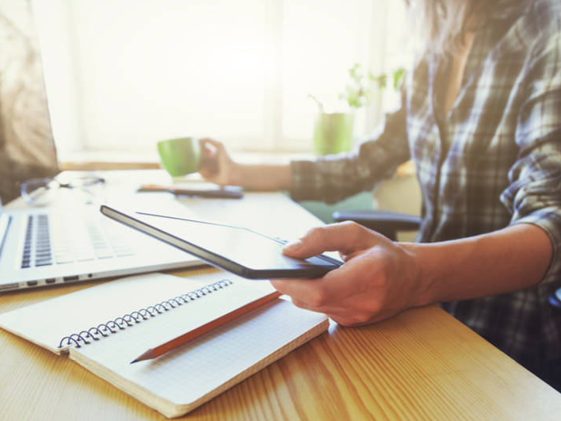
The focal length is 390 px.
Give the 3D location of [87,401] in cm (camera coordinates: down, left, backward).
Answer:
(14, 14, -29)

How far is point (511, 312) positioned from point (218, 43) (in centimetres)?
146

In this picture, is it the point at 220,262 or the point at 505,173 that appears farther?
the point at 505,173

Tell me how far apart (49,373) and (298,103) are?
1.62m

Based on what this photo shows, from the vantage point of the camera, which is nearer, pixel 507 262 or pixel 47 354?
pixel 47 354

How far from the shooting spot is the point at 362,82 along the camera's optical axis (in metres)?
1.64

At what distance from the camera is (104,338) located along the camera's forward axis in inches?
13.6

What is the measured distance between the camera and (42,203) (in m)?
0.88

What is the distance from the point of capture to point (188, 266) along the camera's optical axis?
0.52 metres

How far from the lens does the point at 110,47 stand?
1.59m

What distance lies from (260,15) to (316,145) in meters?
0.65

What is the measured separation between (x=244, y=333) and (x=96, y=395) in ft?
0.41

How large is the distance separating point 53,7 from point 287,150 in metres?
1.04

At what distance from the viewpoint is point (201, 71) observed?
1.67 m

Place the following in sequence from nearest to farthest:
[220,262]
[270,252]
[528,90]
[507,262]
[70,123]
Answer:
[220,262] < [270,252] < [507,262] < [528,90] < [70,123]

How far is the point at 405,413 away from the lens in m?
0.28

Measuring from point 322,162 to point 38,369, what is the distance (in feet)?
2.84

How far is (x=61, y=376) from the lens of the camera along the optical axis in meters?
0.31

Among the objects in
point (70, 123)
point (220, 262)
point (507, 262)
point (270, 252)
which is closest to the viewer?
point (220, 262)

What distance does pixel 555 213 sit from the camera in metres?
0.52

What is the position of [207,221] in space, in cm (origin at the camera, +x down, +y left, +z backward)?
(1, 8, -44)

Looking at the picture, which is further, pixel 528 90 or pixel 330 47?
pixel 330 47

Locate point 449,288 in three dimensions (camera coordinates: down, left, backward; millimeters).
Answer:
(90, -194, -447)
